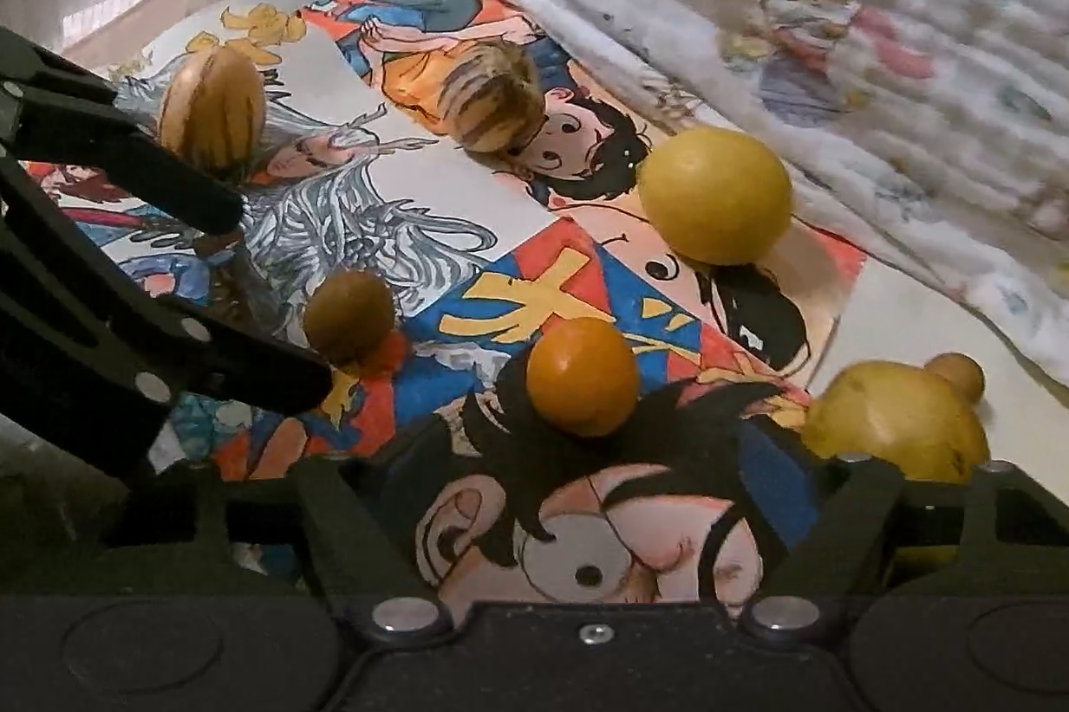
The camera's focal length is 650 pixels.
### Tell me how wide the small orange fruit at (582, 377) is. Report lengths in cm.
Around 3.5 centimetres, I'd say.

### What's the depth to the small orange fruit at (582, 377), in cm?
About 18.3 centimetres.

